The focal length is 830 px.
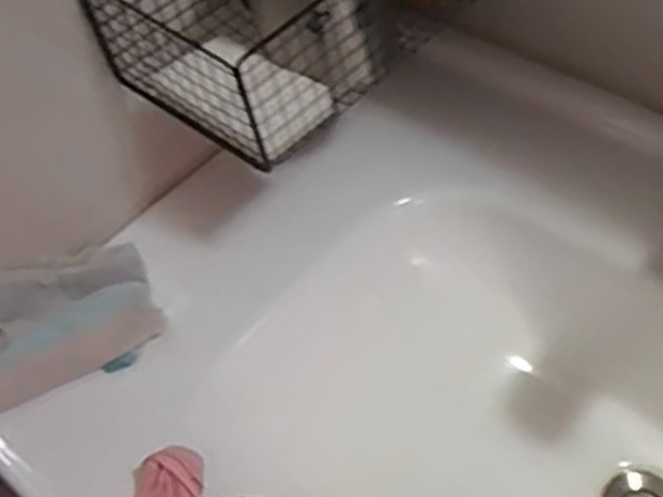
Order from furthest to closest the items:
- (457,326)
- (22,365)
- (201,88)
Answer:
(457,326) → (22,365) → (201,88)

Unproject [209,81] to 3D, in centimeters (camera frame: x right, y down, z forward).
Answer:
(-6.9, -9.6, 48.3)

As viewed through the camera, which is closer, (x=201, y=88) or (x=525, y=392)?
(x=201, y=88)

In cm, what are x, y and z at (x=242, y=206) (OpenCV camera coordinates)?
(-6.7, -3.3, 65.5)

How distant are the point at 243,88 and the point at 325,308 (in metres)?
0.207

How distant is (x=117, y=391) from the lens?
579 mm

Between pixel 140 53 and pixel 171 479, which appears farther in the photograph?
pixel 140 53

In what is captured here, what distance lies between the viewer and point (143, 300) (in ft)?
1.938

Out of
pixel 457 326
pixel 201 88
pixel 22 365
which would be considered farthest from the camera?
pixel 457 326

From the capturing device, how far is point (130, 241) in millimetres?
645

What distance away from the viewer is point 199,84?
493 millimetres

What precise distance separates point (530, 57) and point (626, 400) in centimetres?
28.5

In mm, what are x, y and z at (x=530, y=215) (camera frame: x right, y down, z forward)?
(155, -25, 632)

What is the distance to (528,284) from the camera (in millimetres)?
633

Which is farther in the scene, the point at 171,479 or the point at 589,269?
the point at 589,269

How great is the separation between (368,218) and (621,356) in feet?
0.722

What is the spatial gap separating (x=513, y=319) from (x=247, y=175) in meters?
0.235

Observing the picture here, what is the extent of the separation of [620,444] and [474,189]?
22.0 centimetres

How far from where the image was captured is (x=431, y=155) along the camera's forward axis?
0.636 m

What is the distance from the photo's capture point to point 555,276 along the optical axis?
629mm

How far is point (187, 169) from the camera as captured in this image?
68.6 centimetres

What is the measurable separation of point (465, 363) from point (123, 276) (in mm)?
254

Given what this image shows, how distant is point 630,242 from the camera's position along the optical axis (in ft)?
2.046
